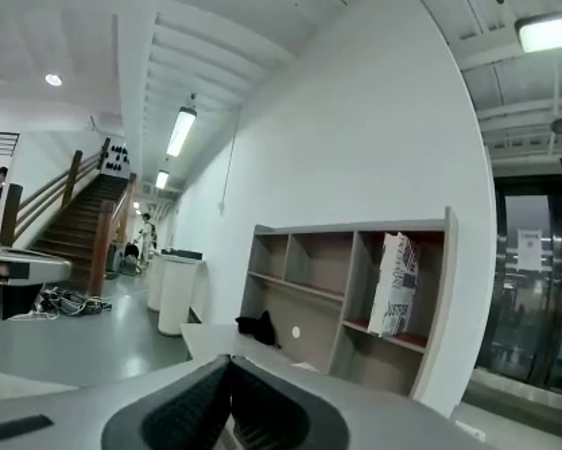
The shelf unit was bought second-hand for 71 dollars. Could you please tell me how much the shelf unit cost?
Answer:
71 dollars
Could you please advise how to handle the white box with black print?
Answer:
Grip its sides gently to avoid crushing it.
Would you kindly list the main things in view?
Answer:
Shelf unit, printed box, black item, desk, staircase, cables, ceiling lights, glass doors.
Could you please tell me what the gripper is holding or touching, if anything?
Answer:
The gripper does not appear to be holding anything.
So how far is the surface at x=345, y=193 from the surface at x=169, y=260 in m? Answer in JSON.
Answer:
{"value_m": 1.567}
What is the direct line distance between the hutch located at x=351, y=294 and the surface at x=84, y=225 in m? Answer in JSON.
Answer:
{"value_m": 4.400}
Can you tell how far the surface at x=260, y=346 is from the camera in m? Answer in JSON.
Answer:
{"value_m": 0.866}
